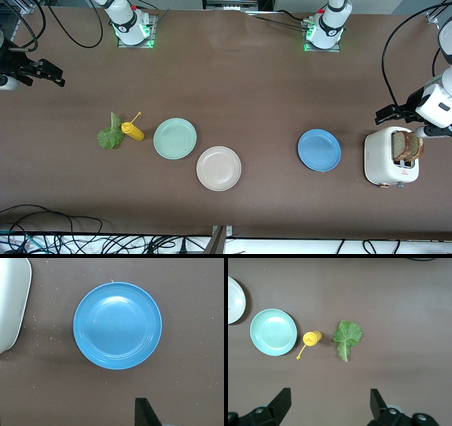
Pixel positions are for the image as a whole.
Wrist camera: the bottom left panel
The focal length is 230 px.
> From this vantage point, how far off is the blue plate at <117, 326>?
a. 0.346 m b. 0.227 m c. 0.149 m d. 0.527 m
d.
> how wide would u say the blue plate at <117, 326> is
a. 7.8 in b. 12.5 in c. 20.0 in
a.
